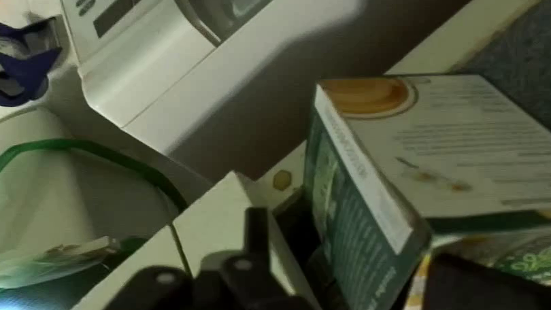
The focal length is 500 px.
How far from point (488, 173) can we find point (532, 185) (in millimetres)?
13

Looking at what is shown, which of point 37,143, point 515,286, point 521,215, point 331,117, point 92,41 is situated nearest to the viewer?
point 515,286

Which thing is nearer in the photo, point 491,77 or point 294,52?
point 491,77

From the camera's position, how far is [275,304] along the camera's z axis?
9.9 centimetres

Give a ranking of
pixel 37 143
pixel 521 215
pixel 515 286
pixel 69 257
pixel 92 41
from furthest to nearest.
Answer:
1. pixel 37 143
2. pixel 69 257
3. pixel 92 41
4. pixel 521 215
5. pixel 515 286

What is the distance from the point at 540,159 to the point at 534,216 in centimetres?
3.5

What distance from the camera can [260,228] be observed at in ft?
0.479

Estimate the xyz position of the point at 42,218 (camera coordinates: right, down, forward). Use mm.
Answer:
(-228, 62, 473)

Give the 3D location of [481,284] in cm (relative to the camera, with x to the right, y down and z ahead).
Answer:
(5.0, 3.2, 12.4)

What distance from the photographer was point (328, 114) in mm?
205

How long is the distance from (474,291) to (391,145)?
6.9 cm

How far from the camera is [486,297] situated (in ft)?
0.341

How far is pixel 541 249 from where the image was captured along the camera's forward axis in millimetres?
146

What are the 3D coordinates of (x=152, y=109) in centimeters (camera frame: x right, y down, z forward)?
(-7.6, -2.8, 30.6)

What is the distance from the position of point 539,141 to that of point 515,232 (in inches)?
2.31

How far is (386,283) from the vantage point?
15.9cm

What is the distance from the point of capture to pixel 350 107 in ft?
0.654

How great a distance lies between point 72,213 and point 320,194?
0.330 m

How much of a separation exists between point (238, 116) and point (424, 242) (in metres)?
0.218

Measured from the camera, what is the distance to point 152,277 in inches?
4.44

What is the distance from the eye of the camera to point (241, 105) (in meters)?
0.334

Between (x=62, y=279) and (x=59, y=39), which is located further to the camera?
(x=59, y=39)

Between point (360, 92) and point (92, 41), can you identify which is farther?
point (92, 41)
